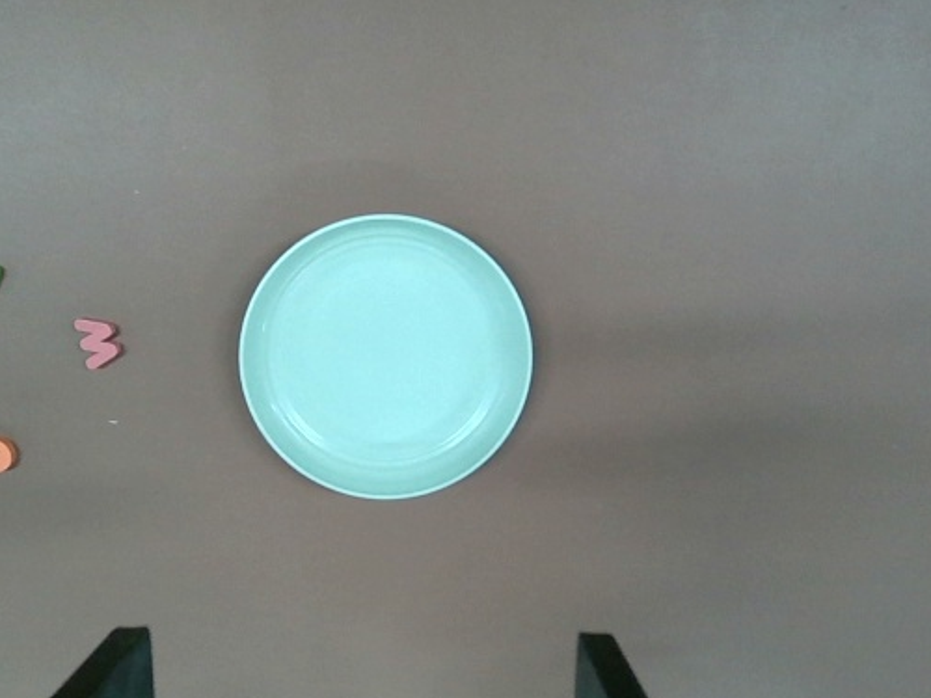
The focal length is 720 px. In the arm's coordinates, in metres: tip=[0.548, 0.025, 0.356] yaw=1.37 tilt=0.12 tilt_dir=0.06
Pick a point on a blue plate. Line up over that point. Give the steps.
Blue plate: at (386, 347)
Where the gripper would land: (381, 354)
Gap right in the picture ≈ 0.004 m
Gap up in the picture ≈ 0.006 m
Picture right, in the arm's axes = (cos(yaw), sin(yaw)) = (cos(1.37), sin(1.37)) = (0.199, 0.980)
Picture up, in the arm's axes = (-sin(yaw), cos(yaw)) = (-0.980, 0.199)
Move = gap right · picture right + gap up · picture up = 0.004 · (0.199, 0.980) + 0.006 · (-0.980, 0.199) = (-0.005, 0.005) m
Target = tip + move = (0.548, 0.025) + (-0.005, 0.005) = (0.543, 0.030) m
Distance to move = √((-0.005)² + 0.005²) = 0.007 m
Lined up before moving (within 0.02 m)? 0.007 < 0.02, so yes
